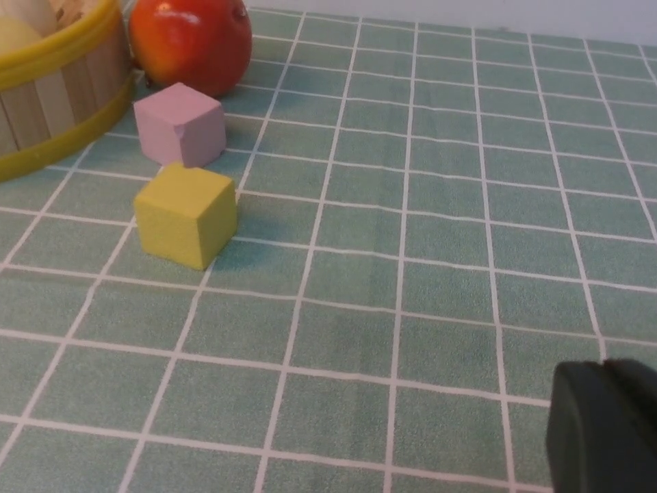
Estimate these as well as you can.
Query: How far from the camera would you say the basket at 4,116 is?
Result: 34.8 cm
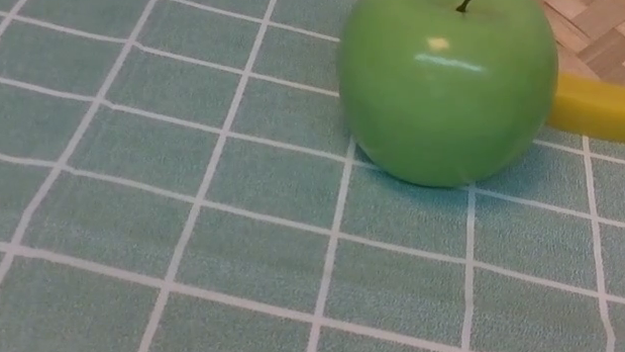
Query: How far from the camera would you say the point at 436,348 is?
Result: 28.3 cm
